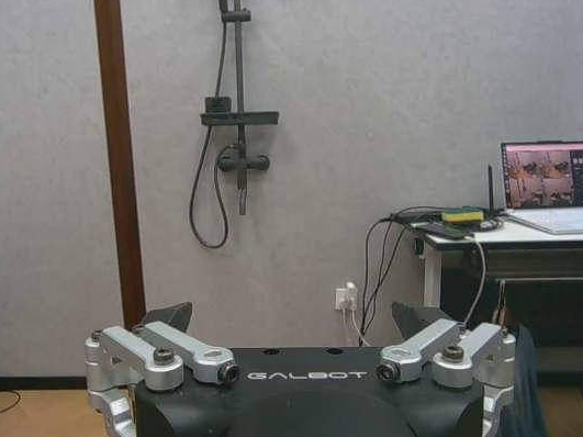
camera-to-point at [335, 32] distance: 1.31 metres
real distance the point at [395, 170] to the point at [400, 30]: 0.48 metres
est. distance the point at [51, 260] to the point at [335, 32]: 1.32 metres
